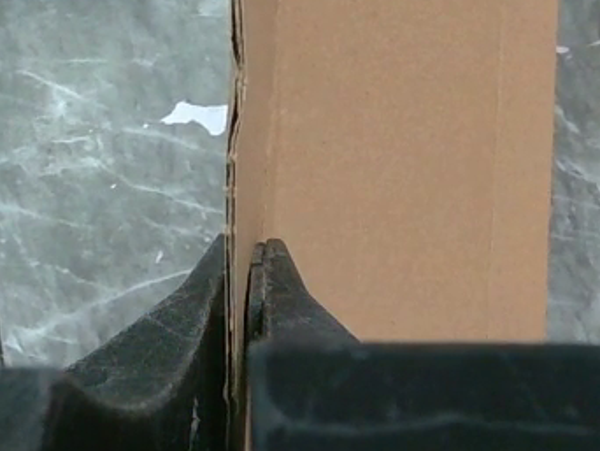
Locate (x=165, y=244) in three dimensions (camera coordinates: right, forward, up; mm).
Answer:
(-70, 358, -9)

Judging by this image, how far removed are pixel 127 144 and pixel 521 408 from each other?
34.2 centimetres

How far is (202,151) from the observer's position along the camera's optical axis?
357mm

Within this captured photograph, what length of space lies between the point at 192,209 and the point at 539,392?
331 mm

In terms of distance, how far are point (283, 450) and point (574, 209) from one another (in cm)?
35.6

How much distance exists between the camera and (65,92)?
1.167ft

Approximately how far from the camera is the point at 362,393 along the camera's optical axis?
0.03 meters

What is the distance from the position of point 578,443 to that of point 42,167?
35.8 centimetres

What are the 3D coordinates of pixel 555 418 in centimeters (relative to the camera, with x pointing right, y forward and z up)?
(1.2, 3.3, -0.9)

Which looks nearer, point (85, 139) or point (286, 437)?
point (286, 437)

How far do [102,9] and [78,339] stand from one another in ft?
0.57

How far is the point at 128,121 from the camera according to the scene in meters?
0.36

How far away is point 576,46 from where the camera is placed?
1.169 feet

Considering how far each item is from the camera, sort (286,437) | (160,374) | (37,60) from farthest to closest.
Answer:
(37,60) → (160,374) → (286,437)

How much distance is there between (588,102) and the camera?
357 millimetres

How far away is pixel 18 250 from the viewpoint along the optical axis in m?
0.36

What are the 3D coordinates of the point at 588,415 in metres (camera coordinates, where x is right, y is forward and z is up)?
(0.013, 0.033, -0.009)

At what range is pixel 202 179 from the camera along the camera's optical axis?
357 millimetres

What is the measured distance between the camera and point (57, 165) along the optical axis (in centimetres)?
35.7

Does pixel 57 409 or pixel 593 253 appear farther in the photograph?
pixel 593 253

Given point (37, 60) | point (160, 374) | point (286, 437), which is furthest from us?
point (37, 60)

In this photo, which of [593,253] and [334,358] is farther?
[593,253]
